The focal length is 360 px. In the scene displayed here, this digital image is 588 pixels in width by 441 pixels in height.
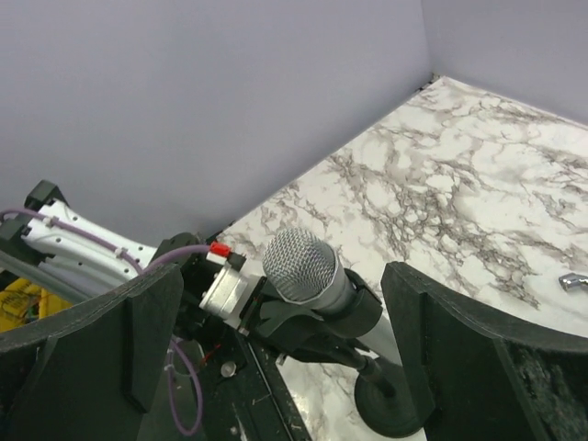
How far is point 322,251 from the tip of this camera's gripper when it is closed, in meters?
0.09

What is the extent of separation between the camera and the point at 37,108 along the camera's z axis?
61.4 centimetres

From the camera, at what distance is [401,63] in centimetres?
89.5

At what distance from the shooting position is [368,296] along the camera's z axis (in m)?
0.27

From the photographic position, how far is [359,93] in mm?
890

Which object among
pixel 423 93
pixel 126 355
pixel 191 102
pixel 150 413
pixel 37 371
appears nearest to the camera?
pixel 37 371

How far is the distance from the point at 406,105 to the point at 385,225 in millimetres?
368

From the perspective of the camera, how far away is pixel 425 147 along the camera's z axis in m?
0.79

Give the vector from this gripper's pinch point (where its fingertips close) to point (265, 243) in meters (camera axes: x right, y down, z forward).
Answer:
(-0.064, 0.028, 0.656)

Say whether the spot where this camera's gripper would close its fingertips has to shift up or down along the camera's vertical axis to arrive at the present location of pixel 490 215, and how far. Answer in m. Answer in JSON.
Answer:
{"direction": "up", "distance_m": 0.032}

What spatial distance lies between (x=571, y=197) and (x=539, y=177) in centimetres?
6.4

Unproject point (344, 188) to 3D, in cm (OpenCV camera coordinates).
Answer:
(10.8, -7.5, 80.7)

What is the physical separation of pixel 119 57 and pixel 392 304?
2.235 feet

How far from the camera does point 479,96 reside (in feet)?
2.68

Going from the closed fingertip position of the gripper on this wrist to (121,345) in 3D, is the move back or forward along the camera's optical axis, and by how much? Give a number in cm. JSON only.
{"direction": "back", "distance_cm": 5.1}

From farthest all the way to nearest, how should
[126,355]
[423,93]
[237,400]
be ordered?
[423,93] > [237,400] > [126,355]

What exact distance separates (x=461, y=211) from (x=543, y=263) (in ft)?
0.52

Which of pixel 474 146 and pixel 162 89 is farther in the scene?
pixel 474 146

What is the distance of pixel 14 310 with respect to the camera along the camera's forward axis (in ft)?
6.05

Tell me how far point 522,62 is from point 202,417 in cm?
89.0

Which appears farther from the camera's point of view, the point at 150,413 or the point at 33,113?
the point at 150,413

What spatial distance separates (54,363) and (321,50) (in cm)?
82.7

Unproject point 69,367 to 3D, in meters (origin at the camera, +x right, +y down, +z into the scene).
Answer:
(-0.048, 0.031, 0.076)

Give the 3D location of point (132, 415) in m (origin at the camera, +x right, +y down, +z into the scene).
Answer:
(-0.048, 0.056, 0.104)

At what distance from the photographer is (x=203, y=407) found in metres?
0.62

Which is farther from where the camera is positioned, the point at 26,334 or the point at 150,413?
the point at 150,413

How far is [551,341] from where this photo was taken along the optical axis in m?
0.06
